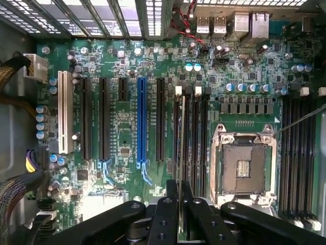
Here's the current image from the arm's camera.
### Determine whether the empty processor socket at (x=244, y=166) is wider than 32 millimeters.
yes

